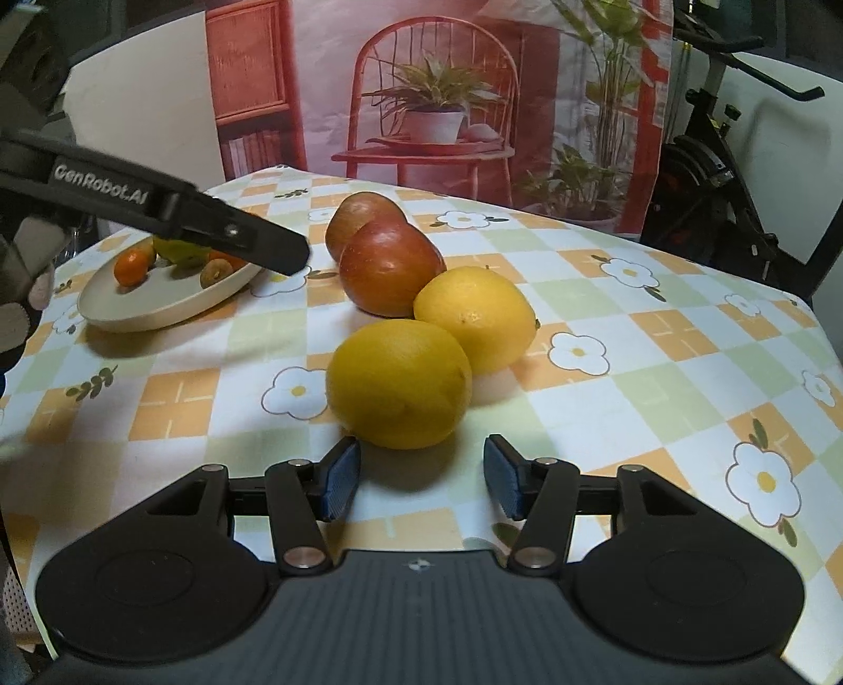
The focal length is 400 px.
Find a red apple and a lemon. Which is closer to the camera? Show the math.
Red apple: at (390, 260), depth ~ 21.7 cm
Lemon: at (399, 377), depth ~ 12.6 cm
Comparison: 12.6 < 21.7
Closer: lemon
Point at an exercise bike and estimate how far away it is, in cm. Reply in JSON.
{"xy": [701, 212], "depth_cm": 91.2}
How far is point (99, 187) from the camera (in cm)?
8.0
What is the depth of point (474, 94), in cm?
80.1
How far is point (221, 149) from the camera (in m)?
0.764
